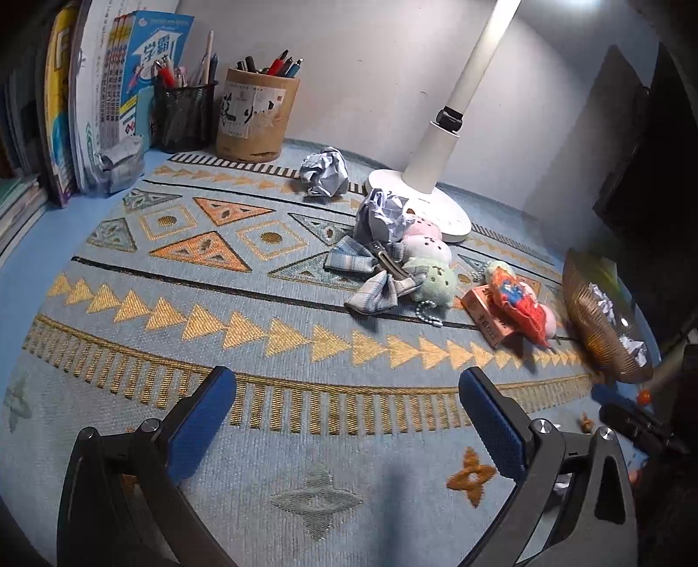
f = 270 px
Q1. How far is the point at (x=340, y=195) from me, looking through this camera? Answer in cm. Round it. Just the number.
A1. 31

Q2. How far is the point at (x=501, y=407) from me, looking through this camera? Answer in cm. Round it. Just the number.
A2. 7

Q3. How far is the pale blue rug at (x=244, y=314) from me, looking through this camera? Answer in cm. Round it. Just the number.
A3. 16

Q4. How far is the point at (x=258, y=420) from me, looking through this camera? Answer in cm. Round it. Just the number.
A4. 12

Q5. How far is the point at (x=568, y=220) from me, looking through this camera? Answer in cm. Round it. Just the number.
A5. 47

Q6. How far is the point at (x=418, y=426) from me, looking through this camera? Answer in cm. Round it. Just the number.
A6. 15

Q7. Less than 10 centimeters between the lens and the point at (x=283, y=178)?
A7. Nope

